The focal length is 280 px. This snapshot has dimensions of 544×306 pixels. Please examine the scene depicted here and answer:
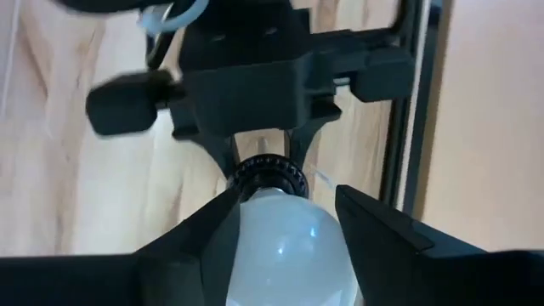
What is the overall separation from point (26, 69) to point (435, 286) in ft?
1.592

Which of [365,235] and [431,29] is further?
[431,29]

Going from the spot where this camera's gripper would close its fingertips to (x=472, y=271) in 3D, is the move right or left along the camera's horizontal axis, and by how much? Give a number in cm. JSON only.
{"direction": "right", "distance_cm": 2.2}

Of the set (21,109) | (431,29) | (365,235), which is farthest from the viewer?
(431,29)

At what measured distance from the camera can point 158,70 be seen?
0.173m

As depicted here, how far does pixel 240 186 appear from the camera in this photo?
0.573 feet

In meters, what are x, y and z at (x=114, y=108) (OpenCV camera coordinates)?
(-0.086, -0.024, 0.150)

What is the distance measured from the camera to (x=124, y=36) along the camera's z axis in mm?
375

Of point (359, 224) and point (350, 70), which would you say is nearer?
point (359, 224)

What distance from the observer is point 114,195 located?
0.371 meters

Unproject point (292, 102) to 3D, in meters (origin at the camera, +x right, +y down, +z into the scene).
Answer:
(0.009, -0.019, 0.104)

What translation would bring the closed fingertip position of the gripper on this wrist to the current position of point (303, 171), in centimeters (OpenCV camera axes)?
(3.9, 1.0, 30.0)

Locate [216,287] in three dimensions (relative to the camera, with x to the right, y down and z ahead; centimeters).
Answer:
(-1.5, 3.7, 7.4)

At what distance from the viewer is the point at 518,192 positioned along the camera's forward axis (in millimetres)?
455

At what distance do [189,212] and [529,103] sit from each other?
0.579m

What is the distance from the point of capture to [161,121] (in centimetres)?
38.1

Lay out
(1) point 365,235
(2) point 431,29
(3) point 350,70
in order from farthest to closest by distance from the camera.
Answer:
(2) point 431,29, (3) point 350,70, (1) point 365,235

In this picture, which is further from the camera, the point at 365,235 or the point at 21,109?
the point at 21,109

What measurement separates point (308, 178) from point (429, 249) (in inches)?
13.88

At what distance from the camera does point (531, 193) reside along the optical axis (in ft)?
1.504

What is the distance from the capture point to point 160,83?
0.537 feet

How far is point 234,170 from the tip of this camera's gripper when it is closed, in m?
0.086

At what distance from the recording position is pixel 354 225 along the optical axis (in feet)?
0.288

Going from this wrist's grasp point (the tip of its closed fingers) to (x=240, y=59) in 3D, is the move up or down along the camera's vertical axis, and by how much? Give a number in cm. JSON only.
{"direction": "up", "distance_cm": 5.1}

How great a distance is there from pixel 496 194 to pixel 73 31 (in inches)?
26.91

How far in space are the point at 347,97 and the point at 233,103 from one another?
34.9 centimetres

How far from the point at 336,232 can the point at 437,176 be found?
0.423 meters
